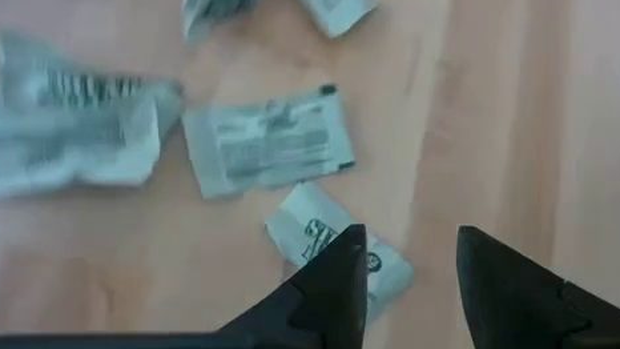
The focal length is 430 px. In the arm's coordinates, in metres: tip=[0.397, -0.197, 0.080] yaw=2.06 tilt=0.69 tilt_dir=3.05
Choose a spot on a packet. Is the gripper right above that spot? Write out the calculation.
Packet: pixel (310, 220)
Spot straight below the gripper: (331, 251)
Error right in the image ≈ -0.009 m
Error up in the image ≈ 0.011 m
Image right, in the arm's axes = (cos(yaw), sin(yaw)) = (cos(2.06), sin(2.06)) = (-0.470, 0.883)
Image up, in the arm's axes = (-sin(yaw), cos(yaw)) = (-0.883, -0.470)
Move = error right * image right + error up * image up = -0.009 * (-0.470, 0.883) + 0.011 * (-0.883, -0.470) = (-0.005, -0.013) m
Goal = tip + move = (0.397, -0.197) + (-0.005, -0.013) = (0.392, -0.210) m
Length of the move = sqrt((-0.005)^2 + (-0.013)^2) = 0.014 m
Lined up (within 0.02 m)? 0.014 < 0.02, so yes
